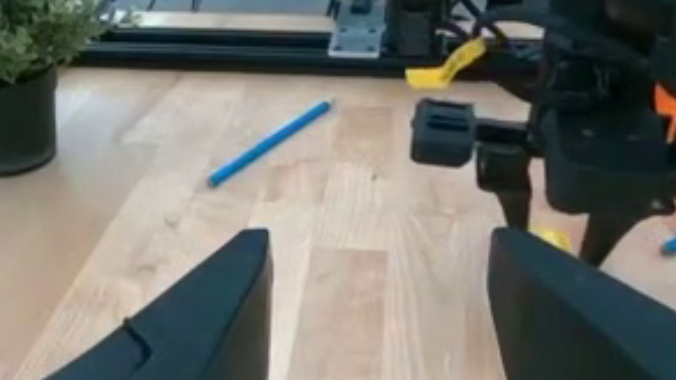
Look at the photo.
The additional distance from the camera to the surface at (403, 8), beyond the surface at (380, 290), is 26cm.
From the camera's viewpoint, the farther of the surface at (285, 128) and the surface at (311, 269) is the surface at (285, 128).
Seen from the camera, the surface at (167, 311) lies at a depth of 8cm.
The distance of the surface at (285, 128) from the surface at (380, 290) is about 22cm.
Straight-line distance, the surface at (311, 269) to the surface at (167, 311): 39cm.
The distance from the camera to the surface at (647, 251) comes out to 49cm.
The range from the camera to the surface at (406, 26) is 72cm.
